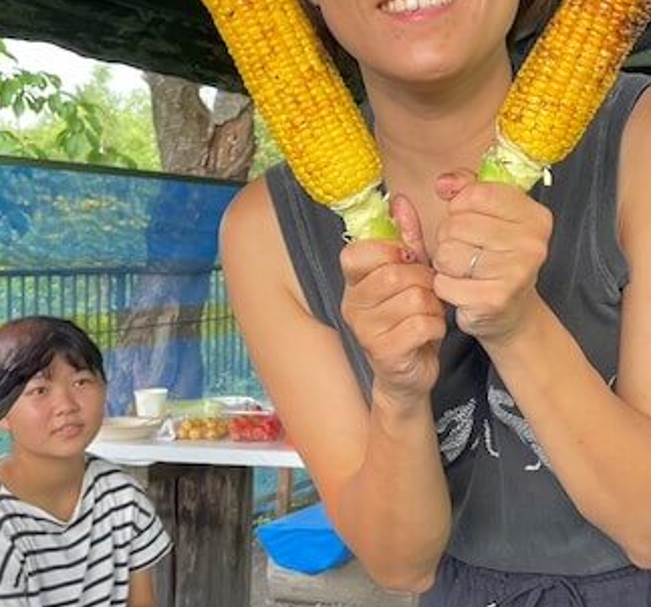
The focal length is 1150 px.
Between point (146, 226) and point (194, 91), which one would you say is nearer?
point (146, 226)

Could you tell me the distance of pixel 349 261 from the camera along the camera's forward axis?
96 centimetres

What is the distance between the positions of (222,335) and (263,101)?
4677mm

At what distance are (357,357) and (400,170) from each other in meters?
0.21

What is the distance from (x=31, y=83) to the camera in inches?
312

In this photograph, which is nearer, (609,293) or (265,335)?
(609,293)

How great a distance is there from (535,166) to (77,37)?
178 inches

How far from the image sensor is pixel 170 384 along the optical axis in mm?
5363

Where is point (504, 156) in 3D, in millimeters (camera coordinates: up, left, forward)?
(135, -165, 1050)

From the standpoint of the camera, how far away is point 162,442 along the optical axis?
387cm

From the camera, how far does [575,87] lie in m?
1.05

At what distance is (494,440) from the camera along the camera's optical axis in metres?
1.23

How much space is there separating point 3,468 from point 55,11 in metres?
2.84

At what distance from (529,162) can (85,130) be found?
7433 mm

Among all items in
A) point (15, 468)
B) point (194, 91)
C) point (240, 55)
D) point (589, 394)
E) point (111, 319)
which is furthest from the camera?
point (194, 91)

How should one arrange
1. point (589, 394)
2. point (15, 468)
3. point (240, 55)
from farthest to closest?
point (15, 468), point (240, 55), point (589, 394)

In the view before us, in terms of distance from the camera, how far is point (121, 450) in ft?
12.4

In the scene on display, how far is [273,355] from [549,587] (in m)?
0.41

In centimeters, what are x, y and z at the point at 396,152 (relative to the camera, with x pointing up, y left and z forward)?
(17, -8, 127)

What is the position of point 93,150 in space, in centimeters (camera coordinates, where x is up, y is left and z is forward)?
(106, 159, 814)

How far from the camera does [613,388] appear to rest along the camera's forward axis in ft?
3.78

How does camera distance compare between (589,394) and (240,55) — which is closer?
(589,394)

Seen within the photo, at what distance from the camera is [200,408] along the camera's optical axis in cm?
427
